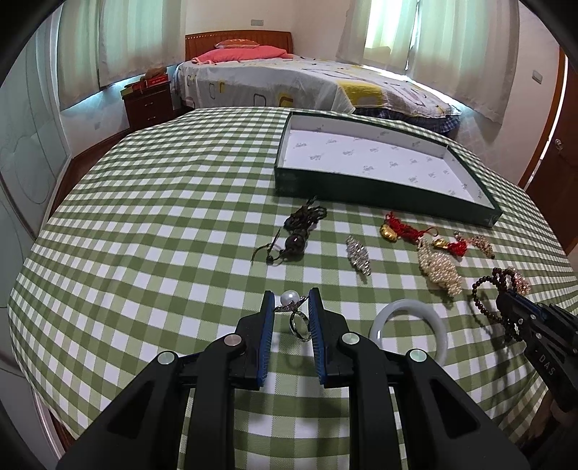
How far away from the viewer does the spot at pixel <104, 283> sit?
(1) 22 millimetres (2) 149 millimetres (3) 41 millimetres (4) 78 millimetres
2
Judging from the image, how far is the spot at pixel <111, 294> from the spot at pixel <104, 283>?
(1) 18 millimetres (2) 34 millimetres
1
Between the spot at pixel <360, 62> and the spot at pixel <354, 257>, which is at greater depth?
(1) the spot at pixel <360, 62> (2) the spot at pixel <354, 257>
1
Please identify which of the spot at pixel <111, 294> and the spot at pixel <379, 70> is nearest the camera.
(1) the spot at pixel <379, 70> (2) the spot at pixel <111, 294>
2
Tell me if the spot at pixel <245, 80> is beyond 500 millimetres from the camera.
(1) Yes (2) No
1
